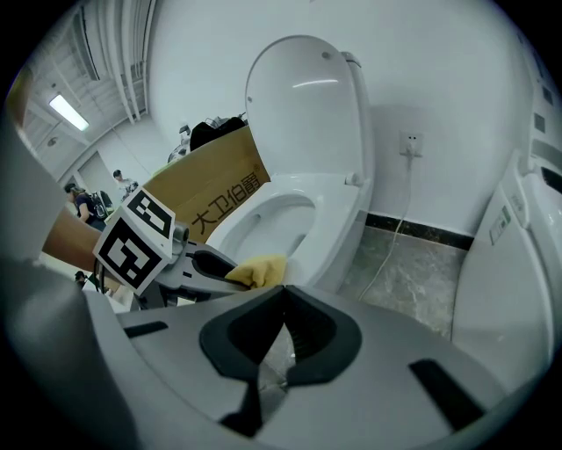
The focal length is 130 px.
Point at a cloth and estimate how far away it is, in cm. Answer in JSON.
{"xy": [256, 270], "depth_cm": 16.8}
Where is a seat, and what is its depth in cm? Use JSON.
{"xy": [329, 198], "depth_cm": 29.8}
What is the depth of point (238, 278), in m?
0.174
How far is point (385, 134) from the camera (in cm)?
34.6
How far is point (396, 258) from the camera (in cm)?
47.9
